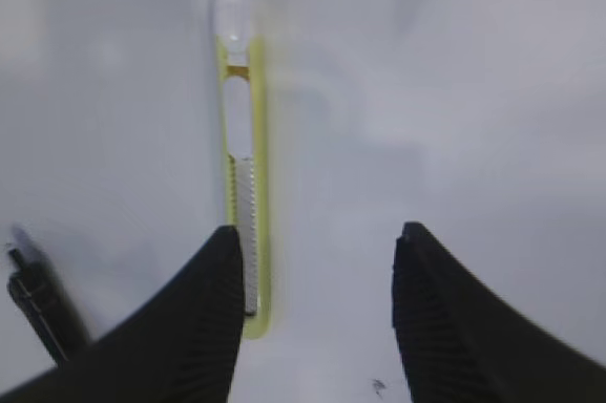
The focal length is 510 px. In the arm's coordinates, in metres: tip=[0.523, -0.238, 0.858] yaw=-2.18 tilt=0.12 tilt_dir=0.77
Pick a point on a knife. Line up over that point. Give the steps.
Knife: pixel (244, 162)
Going straight down, the gripper lands at: (332, 133)
Error right in the image ≈ -0.030 m
Error up in the image ≈ -0.008 m
Image right, in the arm's axes = (cos(yaw), sin(yaw)) = (cos(-2.18), sin(-2.18)) = (-0.572, -0.820)
Image up, in the arm's axes = (-sin(yaw), cos(yaw)) = (0.820, -0.572)
Move = error right * image right + error up * image up = -0.030 * (-0.572, -0.820) + (-0.008) * (0.820, -0.572) = (0.011, 0.029) m
Target = tip + move = (0.523, -0.238) + (0.011, 0.029) = (0.534, -0.209) m
Distance to move = sqrt(0.011^2 + 0.029^2) = 0.031 m
Lined up to begin with (within 0.02 m)? 0.031 >= 0.02, so no
